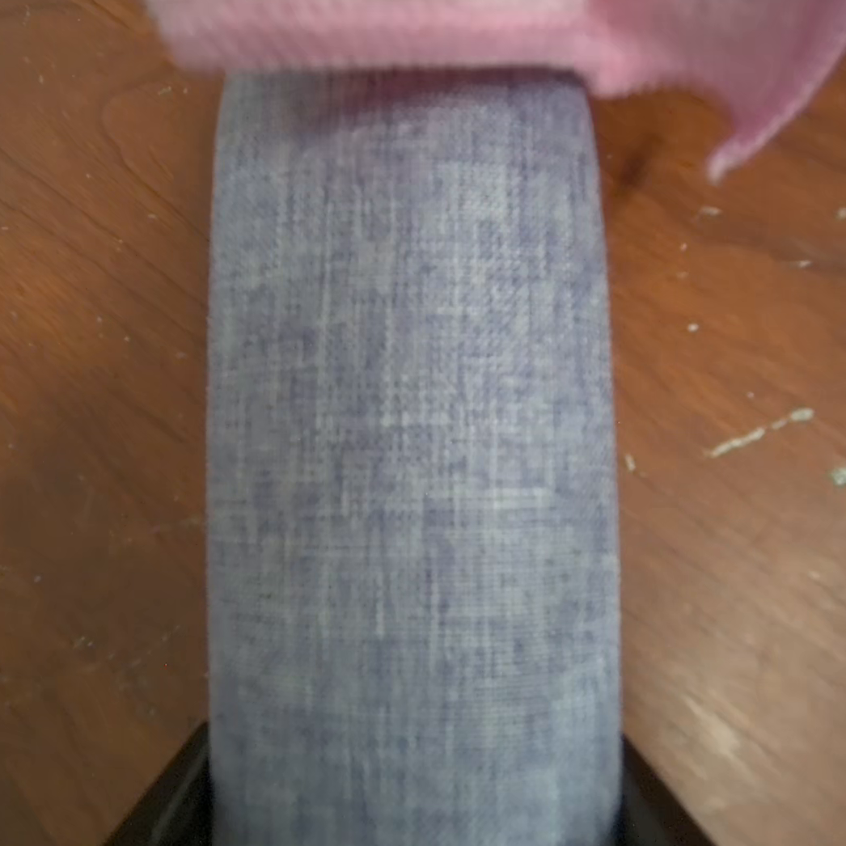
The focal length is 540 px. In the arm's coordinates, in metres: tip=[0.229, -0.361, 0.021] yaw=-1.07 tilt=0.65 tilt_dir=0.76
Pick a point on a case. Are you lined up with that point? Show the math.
Case: at (411, 471)
Spot straight below the gripper: (419, 709)
Gap right in the image: about 0.007 m
Gap up in the image: about 0.040 m
Image right, in the arm's axes = (cos(yaw), sin(yaw)) = (cos(-1.07), sin(-1.07)) = (0.480, -0.877)
Image up, in the arm's axes = (-sin(yaw), cos(yaw)) = (0.877, 0.480)
Move = gap right * image right + gap up * image up = 0.007 * (0.480, -0.877) + 0.040 * (0.877, 0.480) = (0.038, 0.013) m
New position = tip + move = (0.229, -0.361) + (0.038, 0.013) = (0.267, -0.348) m
Distance to move = sqrt(0.038^2 + 0.013^2) = 0.040 m
Lined up (within 0.02 m)? 0.040 >= 0.02, so no
